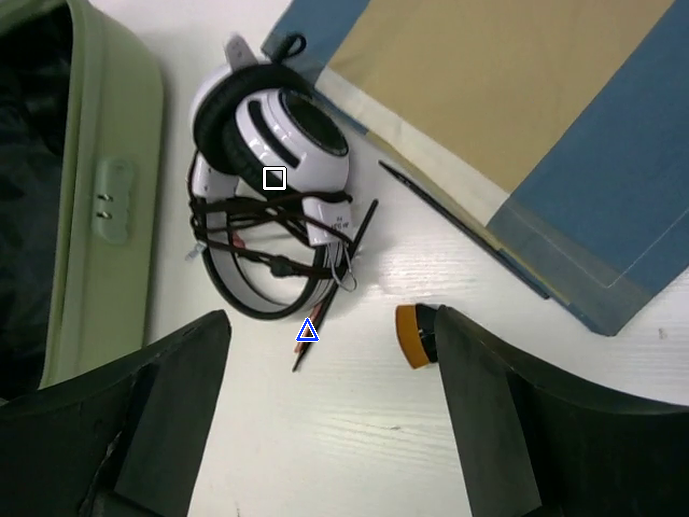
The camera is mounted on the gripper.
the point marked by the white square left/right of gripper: left
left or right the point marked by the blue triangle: left
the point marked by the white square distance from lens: 0.298 metres
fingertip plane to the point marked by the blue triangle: 0.110 metres
